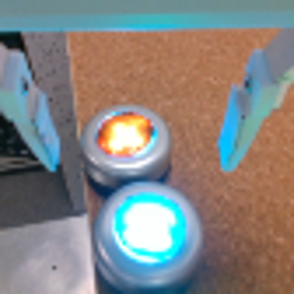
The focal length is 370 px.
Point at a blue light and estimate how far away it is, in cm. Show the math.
Pixel: (148, 229)
Edge pixels: (113, 227), (183, 227)
Apparent size = 183 - 113 = 70 px
Actual size ≈ 4.2 cm
Distance from the camera = focal length * actual size / apparent size = 370 * 4.2 / 70 = 22.2 cm
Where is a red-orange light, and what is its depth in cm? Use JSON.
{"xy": [124, 134], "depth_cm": 26.2}
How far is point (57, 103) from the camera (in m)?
1.269
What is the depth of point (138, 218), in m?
0.220
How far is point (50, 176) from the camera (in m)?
1.861
